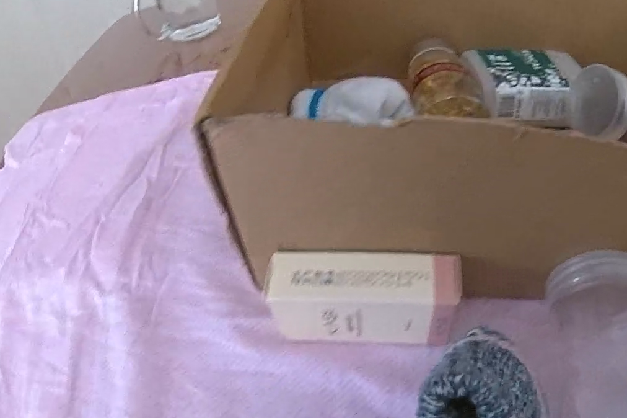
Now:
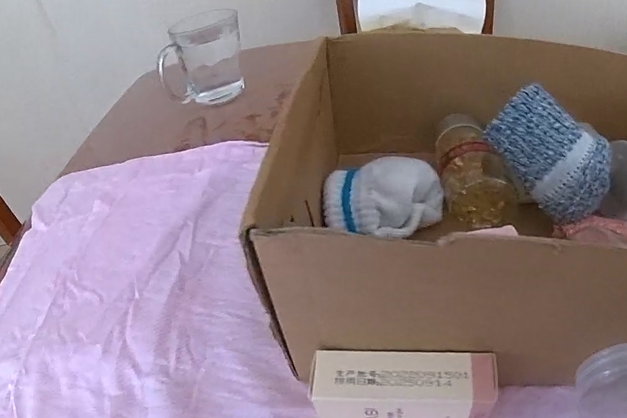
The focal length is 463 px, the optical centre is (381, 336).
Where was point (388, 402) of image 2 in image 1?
[346, 303]
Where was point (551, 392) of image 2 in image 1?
[521, 307]
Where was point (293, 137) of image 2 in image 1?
[258, 48]
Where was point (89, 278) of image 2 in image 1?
[58, 206]
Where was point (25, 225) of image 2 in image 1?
out of view
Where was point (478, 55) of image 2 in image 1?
out of view
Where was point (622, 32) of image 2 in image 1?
out of view
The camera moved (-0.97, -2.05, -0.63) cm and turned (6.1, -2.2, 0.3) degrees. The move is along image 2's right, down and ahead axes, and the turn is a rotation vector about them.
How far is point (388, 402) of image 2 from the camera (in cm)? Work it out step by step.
Match in image 1: (346, 303)
Lens distortion: small
With the camera's turn undone = (346, 303) rotated by (-6.1, 2.2, -0.3) degrees = (364, 353)
Parallax in y = 353 - 402 = -49 px
Pixels from centre = 353 - 336 = 17 px
Depth = (focal length · move down - pixels from centre · move ahead) / parallax = (463 · (-2.05) - 17 · (-0.63)) / (-49) = (-949.15 - (-10.71)) / (-49) = -938.44 / (-49) = 19.2 cm
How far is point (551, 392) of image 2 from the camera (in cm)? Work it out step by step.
Match in image 1: (521, 307)
Lens distortion: too large to triangulate
Depth ≈ 22.7 cm
